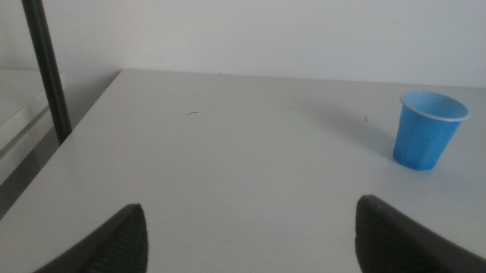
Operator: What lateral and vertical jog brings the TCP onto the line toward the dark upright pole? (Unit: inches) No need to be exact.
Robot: left by 9 inches and up by 0 inches
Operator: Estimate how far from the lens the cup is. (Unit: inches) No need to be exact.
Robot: approx. 15 inches
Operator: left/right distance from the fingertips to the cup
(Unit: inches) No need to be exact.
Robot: right by 8 inches
